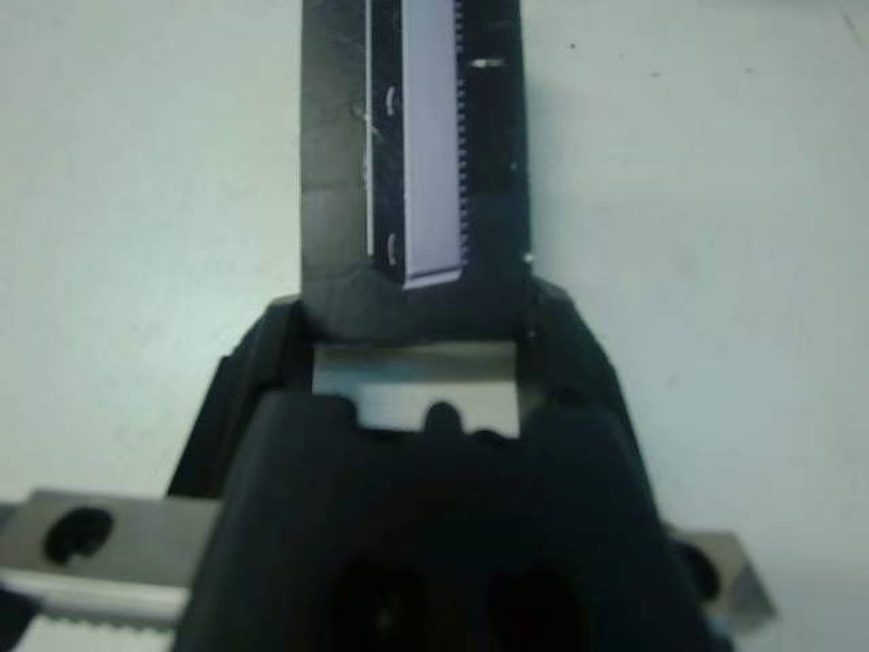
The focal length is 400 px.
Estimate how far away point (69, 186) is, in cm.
13.9
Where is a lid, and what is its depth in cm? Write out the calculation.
Location: (414, 151)
Edges: (302, 172), (526, 170)
Apparent span = sqrt((526 - 302)^2 + (172 - 170)^2) = 224 px
Actual span ≈ 5.6 cm
Depth = focal length * actual span / apparent span = 400 * 5.6 / 224 = 10.0 cm
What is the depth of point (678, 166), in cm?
12.9
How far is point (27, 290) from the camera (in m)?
0.127
